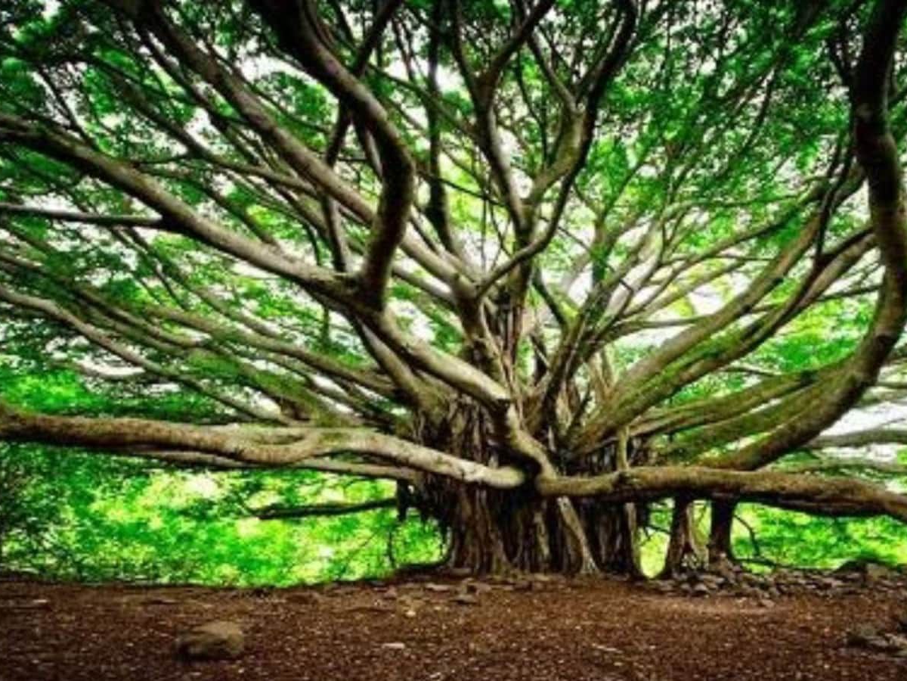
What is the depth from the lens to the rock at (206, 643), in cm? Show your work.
Opposite edges: (175, 644), (246, 641)
Actual size across the line of sight: about 27.2 cm
Size in pixels = sqrt((246 - 175)^2 + (644 - 641)^2) = 71 px
Focal length: about 710 px
Depth = focal length * actual size / size in pixels = 710 * 27.2 / 71 = 272.0 cm
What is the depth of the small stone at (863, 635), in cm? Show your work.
Opposite edges: (845, 637), (882, 639)
Actual size across the line of sight: about 15.8 cm
Size in pixels = sqrt((882 - 845)^2 + (639 - 637)^2) = 37 px
Depth = focal length * actual size / size in pixels = 710 * 15.8 / 37 = 303.2 cm
